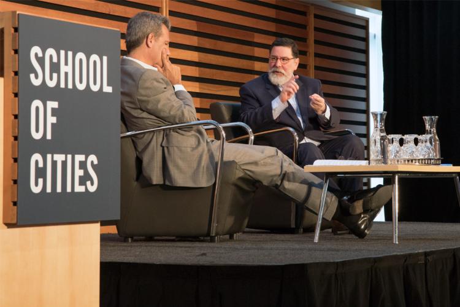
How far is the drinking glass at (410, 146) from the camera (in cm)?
617.3
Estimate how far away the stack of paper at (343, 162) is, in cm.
608.5
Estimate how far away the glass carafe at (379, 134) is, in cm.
609.2
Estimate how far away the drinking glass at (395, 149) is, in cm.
617.7
